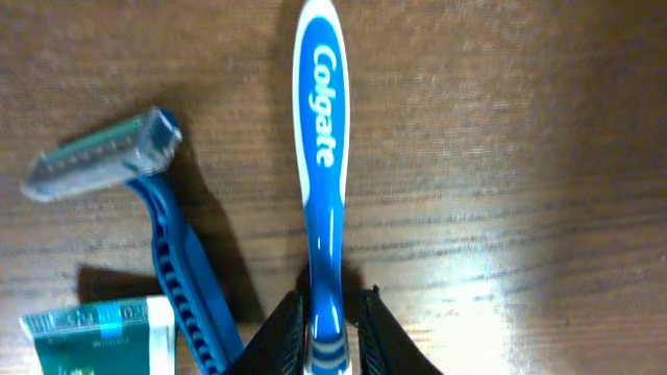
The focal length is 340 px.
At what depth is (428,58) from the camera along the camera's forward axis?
8.8 centimetres

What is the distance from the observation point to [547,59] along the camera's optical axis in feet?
0.298

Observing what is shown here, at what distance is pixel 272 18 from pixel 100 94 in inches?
1.81

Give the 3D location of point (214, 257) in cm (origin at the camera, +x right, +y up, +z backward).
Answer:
(-3.3, -1.9, -9.3)

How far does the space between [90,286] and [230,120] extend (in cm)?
6.0

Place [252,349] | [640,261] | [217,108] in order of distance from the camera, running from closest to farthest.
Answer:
[252,349] < [217,108] < [640,261]

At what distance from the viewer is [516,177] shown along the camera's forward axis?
0.318 feet

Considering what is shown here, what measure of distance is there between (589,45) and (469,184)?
0.049 m

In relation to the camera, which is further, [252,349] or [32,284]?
[32,284]

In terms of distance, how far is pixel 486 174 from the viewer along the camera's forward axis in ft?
0.314

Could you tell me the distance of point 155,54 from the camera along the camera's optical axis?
0.267 feet

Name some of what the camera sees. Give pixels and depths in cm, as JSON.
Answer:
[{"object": "blue razor", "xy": [156, 240], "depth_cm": 8.2}, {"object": "blue-and-white Colgate toothbrush", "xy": [319, 156], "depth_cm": 7.6}]

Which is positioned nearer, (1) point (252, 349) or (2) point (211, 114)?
(1) point (252, 349)

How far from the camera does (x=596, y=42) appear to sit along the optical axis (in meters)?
0.091

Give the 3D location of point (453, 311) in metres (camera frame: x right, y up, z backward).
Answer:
(0.037, -0.038, -0.104)

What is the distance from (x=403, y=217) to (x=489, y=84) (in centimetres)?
4.3

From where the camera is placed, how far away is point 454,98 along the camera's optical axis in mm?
90

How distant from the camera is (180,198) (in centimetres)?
8.9
